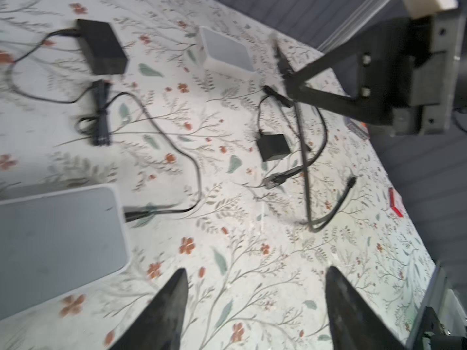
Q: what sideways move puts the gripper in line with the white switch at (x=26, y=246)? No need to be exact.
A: To line the gripper up with the white switch, it needs to move 15 centimetres to the left.
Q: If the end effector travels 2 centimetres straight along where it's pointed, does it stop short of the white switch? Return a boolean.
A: true
